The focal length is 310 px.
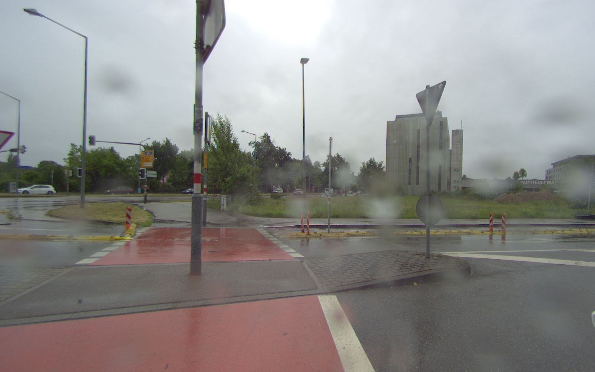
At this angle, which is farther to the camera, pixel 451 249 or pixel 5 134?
pixel 5 134

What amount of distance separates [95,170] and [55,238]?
58922mm

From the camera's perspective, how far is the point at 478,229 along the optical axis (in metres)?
12.1

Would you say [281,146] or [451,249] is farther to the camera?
[281,146]

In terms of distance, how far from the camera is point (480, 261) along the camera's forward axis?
12.5 metres

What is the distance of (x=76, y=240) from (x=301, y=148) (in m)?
11.2

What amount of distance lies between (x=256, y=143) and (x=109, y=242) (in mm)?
42318

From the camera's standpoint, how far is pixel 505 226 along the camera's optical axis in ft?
40.7

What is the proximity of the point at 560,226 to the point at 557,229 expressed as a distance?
168 cm

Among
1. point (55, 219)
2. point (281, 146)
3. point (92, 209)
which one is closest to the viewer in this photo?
point (55, 219)

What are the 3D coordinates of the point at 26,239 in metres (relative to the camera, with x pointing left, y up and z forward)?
(7.06, -1.33, 8.30)

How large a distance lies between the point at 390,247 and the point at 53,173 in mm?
63393

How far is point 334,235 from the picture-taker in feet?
34.3

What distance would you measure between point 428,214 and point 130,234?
26.6 ft

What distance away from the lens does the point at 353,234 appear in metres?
10.3

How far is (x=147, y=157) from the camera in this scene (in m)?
28.8

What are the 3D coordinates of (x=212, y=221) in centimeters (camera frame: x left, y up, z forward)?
(132, -53, 490)

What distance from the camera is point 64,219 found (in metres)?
12.5

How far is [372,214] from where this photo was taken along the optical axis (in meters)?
16.6

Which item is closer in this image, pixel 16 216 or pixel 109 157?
pixel 16 216

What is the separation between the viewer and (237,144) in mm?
22298

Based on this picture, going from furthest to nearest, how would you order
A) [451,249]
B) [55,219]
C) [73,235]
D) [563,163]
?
[563,163]
[55,219]
[73,235]
[451,249]

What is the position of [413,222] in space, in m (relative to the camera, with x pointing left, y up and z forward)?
(-5.42, -1.62, 14.58)
